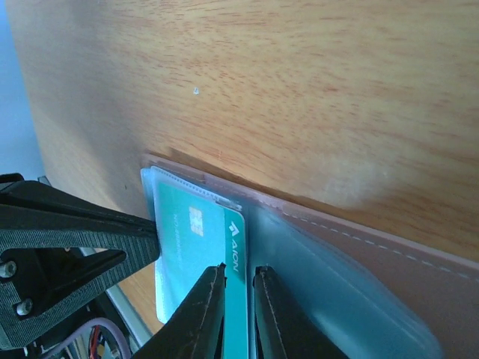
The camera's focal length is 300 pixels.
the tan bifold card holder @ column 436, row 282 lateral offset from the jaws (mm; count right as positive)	+42
